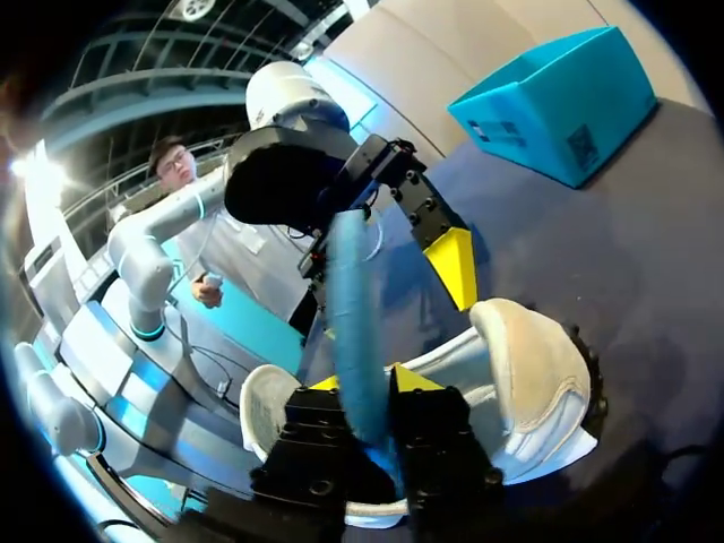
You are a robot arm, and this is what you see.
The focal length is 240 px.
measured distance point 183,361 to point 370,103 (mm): 1797
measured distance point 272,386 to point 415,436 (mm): 89
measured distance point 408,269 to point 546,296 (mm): 267
